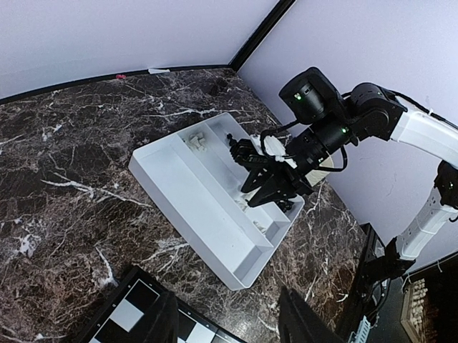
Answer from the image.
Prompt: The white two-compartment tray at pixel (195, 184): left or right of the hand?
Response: left

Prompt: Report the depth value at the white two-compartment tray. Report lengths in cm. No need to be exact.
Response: 42

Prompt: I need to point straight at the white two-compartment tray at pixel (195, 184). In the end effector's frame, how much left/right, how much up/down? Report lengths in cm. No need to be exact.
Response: 5 to the left / 10 down

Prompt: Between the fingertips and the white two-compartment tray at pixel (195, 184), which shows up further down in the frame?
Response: the fingertips

